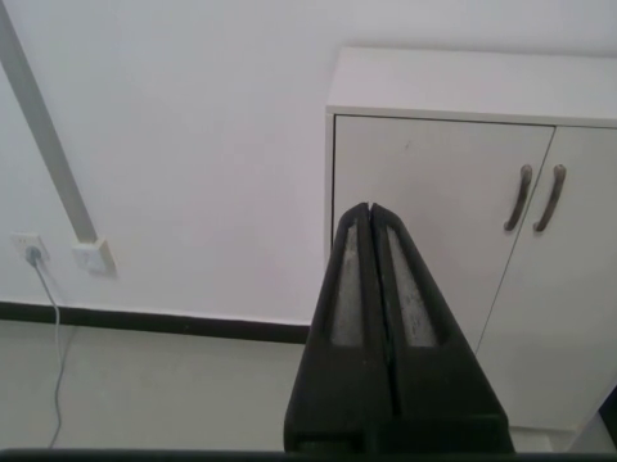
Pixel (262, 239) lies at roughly 40.1 inches from the camera.
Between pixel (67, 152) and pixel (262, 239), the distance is 18.0 inches.
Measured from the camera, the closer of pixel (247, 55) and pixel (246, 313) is pixel (247, 55).
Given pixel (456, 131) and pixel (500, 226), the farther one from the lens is pixel (500, 226).
